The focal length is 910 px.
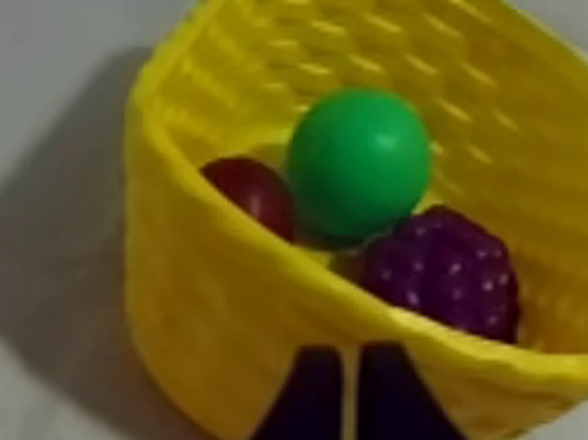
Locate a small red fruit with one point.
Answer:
(249, 195)

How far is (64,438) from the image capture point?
291 millimetres

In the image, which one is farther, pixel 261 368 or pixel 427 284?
pixel 427 284

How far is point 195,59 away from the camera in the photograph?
323 mm

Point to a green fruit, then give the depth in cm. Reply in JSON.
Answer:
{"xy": [359, 162], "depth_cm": 37.5}

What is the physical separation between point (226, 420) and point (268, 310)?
6.0 centimetres

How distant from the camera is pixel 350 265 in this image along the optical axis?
38.4cm

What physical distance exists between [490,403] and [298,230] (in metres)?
0.16

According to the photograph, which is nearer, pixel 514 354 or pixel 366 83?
pixel 514 354

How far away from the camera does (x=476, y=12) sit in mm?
417

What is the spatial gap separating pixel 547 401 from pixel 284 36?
0.23 meters

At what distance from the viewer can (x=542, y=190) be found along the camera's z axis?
15.96 inches

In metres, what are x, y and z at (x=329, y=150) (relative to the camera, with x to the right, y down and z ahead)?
(0.015, -0.029, 0.379)

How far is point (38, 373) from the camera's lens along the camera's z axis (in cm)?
30.8

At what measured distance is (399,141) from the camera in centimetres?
38.1

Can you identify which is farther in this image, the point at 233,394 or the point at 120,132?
the point at 120,132

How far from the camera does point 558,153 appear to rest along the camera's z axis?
1.318ft

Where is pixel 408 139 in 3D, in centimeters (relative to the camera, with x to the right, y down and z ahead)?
(4.9, -3.5, 38.6)

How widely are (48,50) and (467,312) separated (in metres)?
0.26
